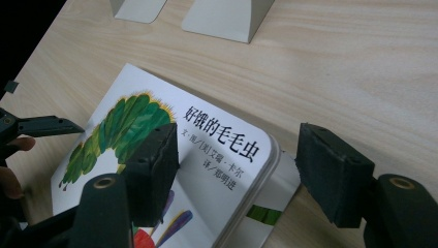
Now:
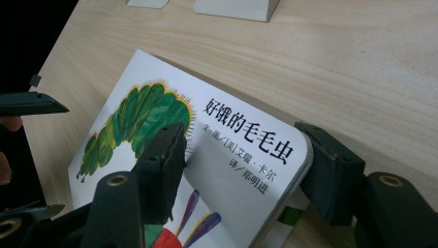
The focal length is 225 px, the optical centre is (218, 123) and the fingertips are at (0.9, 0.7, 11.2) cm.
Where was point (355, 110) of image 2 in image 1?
[322, 122]
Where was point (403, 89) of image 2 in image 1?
[357, 106]
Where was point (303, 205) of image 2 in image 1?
[281, 206]
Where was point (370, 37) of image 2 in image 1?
[333, 62]
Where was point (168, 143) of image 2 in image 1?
[159, 145]
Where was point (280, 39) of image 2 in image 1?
[259, 59]
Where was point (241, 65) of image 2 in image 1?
[225, 81]
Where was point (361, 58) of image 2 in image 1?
[326, 79]
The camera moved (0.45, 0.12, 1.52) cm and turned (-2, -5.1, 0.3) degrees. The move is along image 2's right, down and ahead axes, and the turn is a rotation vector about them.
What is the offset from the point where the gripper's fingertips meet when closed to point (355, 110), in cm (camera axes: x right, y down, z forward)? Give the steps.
In image 1: (322, 122)
Lens distortion: small
With the camera's turn undone = (322, 122) rotated by (2, 5.1, -0.3) degrees = (347, 113)
Parallax in x = 347 - 355 = -8 px, too small to triangulate
Estimated depth ≈ 10.5 cm
Right of the camera = (x - centre x) · depth / focal length = (355 - 218) · 10.5 / 225 = 6.4 cm
Down from the camera = (y - centre y) · depth / focal length = (110 - 123) · 10.5 / 225 = -0.6 cm
Offset = (right, down, depth) - fingertips = (6.4, -0.6, 10.5) - (0.9, 0.7, 11.2) = (5.5, -1.3, -0.7) cm
Between the fingers? no
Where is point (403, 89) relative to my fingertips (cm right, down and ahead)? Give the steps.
In image 1: (357, 106)
Lens distortion: small, but the parallax is too slight for a reliable depth
Estimated depth ≈ 9.7 cm
Right of the camera = (x - centre x) · depth / focal length = (403 - 218) · 9.7 / 225 = 8.0 cm
Down from the camera = (y - centre y) · depth / focal length = (89 - 123) · 9.7 / 225 = -1.5 cm
Offset = (right, down, depth) - fingertips = (8.0, -1.5, 9.7) - (0.9, 0.7, 11.2) = (7.1, -2.2, -1.5) cm
Between the fingers? no
